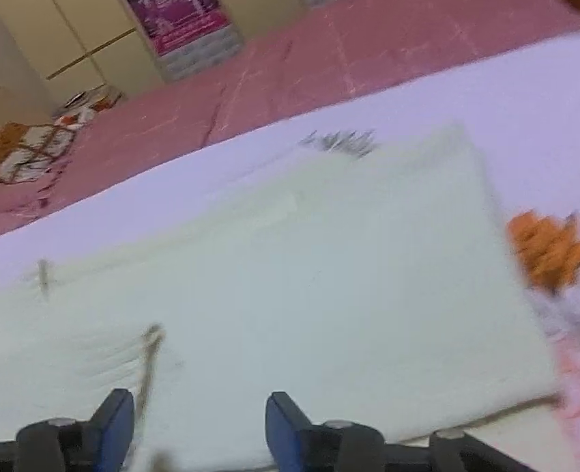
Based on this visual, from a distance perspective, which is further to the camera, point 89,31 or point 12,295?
point 89,31

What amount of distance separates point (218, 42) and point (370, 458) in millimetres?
2399

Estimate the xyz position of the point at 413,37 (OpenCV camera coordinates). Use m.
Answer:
(0.313, -0.483, 1.159)

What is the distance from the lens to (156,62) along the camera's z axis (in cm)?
229.0

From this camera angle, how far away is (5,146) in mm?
1642

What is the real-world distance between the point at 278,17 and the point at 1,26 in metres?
1.32

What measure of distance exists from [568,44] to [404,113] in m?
0.14

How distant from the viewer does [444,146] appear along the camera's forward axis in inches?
9.76

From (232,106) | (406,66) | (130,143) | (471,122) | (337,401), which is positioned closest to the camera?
(337,401)

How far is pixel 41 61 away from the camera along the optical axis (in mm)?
2197

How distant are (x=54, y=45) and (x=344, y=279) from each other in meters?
2.45

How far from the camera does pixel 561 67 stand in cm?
28.1

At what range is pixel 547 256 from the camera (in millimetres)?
182

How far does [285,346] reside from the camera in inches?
7.89

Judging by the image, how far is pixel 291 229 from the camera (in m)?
0.25

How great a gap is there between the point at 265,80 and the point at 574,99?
1124 mm

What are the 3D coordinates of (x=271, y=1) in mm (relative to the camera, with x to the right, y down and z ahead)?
(-52, -1073, 2174)

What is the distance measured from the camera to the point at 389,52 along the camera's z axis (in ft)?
3.75

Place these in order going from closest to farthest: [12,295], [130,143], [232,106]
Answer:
[12,295] → [232,106] → [130,143]

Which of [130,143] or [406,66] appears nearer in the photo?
[406,66]

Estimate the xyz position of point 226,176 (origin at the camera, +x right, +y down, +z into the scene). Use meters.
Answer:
(-0.040, -0.038, 0.327)

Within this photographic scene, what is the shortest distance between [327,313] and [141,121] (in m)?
1.57

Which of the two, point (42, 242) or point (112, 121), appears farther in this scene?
point (112, 121)
